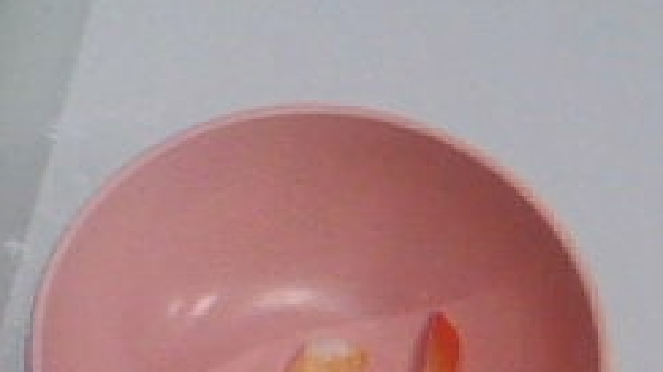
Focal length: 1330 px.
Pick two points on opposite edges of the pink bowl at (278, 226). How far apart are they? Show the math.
Real size ≈ 13.4 cm
Edges: (31, 363), (601, 363)
Size in the image = 601 - 31 = 570 px
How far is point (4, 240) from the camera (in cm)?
39.3
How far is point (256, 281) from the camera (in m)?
0.362
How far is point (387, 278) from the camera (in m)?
0.360
